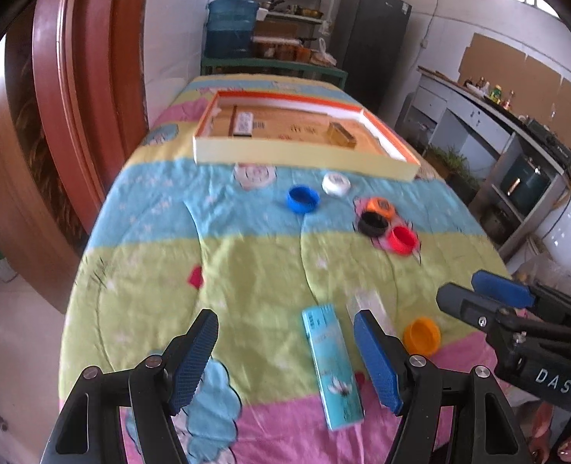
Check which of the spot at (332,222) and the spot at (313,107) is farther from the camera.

The spot at (313,107) sits farther back.

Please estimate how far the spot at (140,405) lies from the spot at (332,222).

They're about 8.1 inches apart.

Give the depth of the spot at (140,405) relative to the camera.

Its depth is about 1.8 inches.

